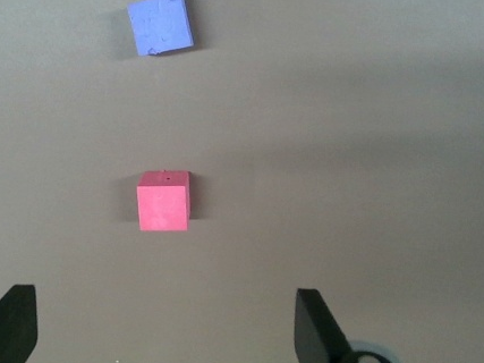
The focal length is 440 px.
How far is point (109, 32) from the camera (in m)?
0.552
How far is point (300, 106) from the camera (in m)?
0.561
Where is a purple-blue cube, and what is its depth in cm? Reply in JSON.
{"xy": [161, 23], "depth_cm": 49.0}
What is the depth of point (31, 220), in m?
0.620
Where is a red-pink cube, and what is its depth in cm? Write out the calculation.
Pixel: (163, 201)
Endpoints: (163, 170), (163, 230)
Apparent size = 230 − 170 = 60 px
True size ≈ 7.9 cm
Distance = focal length × true size / apparent size = 440 × 7.9 / 60 = 57.9 cm
